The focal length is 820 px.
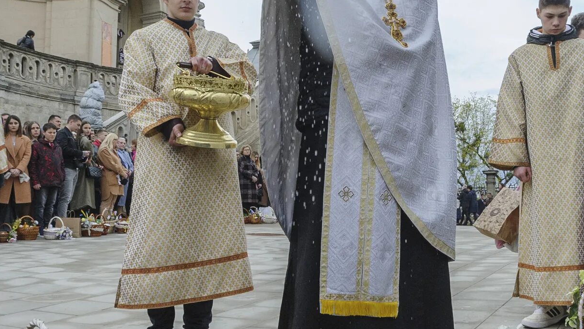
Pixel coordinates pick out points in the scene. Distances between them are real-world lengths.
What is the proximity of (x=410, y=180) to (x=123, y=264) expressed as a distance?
1612mm

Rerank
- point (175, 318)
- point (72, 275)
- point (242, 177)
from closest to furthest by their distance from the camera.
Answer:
point (175, 318) < point (72, 275) < point (242, 177)

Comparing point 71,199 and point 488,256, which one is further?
point 71,199

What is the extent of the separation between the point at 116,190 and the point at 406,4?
12055mm

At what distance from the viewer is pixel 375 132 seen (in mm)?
3147

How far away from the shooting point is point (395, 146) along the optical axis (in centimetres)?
317

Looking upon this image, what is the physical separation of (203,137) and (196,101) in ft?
0.63

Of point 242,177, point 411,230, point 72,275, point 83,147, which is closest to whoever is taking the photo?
point 411,230

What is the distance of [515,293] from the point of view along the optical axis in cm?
520

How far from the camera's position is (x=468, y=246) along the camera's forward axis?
40.6 ft

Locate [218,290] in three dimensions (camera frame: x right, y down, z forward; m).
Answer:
(-0.36, 0.62, 4.17)

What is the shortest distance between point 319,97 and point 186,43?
1.29 meters

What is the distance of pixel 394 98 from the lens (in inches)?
126

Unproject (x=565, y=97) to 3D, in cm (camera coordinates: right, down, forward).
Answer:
(169, -42, 499)

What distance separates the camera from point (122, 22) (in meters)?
26.8

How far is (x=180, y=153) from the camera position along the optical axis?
13.6ft

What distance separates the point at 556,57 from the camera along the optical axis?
16.5ft

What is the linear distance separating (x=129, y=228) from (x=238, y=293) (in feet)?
2.08

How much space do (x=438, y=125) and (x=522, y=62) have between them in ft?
6.75

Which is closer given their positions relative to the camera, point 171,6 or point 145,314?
point 171,6

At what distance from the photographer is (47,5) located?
22.0m

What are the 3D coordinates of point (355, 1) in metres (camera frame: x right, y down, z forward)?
(0.26, -0.66, 3.25)

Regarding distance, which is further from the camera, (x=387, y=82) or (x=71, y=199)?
(x=71, y=199)
